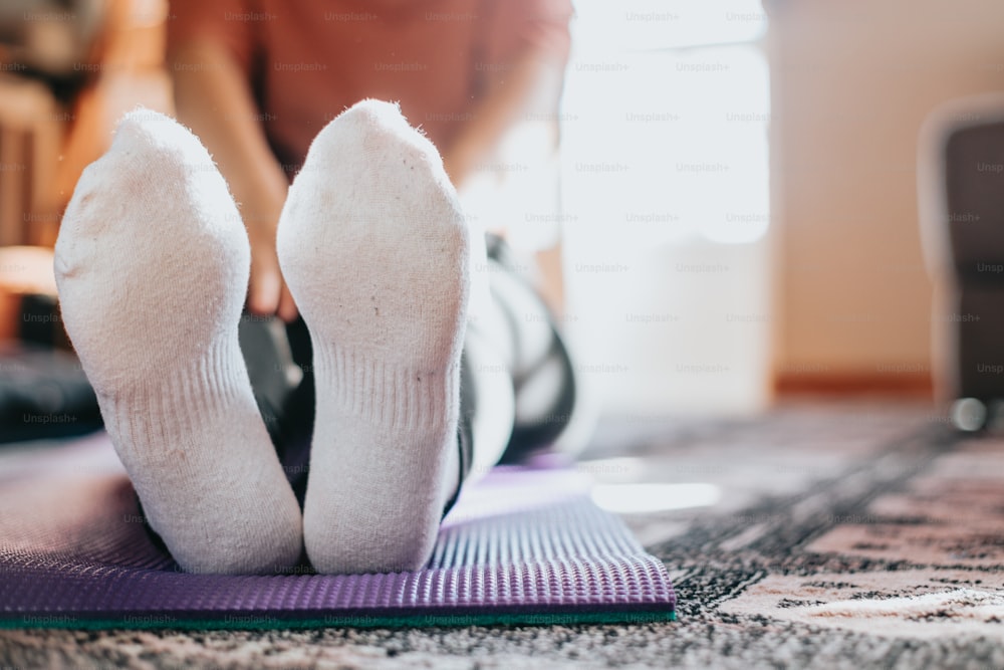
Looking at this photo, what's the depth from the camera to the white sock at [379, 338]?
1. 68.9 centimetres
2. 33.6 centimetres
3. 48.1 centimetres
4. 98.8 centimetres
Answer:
1. 68.9 centimetres
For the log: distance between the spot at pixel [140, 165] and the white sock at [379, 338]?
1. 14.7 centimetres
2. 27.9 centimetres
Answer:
1. 14.7 centimetres
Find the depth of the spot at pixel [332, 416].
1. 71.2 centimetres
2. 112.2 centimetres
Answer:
1. 71.2 centimetres
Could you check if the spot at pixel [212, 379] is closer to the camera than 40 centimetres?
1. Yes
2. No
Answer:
2. No
